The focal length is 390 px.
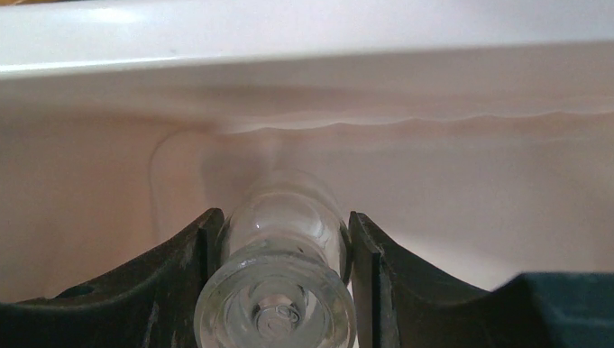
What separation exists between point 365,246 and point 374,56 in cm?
5.5

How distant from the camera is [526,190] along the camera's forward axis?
206 millimetres

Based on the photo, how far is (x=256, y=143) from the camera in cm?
20.1

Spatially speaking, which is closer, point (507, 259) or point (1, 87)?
point (1, 87)

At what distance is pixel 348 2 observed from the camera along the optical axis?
63 mm

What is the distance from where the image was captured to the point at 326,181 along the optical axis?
206 mm

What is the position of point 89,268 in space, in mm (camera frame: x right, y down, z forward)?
(-69, 30, 123)

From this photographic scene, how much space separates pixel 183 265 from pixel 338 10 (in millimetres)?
69

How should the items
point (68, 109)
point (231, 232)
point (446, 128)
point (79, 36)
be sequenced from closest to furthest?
1. point (79, 36)
2. point (68, 109)
3. point (231, 232)
4. point (446, 128)

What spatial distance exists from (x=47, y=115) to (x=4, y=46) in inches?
0.96

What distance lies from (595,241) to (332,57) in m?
0.21

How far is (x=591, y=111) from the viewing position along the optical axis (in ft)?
0.64

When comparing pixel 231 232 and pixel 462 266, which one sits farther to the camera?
pixel 462 266

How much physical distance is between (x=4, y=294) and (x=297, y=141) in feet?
0.45

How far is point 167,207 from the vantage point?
0.20 metres

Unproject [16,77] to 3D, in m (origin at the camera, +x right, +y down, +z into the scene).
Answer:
(-0.048, -0.016, 0.064)

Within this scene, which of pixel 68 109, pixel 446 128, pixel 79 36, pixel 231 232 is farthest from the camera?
pixel 446 128

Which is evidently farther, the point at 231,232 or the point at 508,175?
the point at 508,175

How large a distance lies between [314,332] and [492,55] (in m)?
0.07

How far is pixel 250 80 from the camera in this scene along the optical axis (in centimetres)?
7.6

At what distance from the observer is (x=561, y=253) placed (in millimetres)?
210

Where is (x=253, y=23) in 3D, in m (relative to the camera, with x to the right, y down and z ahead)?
(-0.009, -0.025, 0.063)

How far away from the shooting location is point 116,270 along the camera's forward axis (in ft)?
0.29
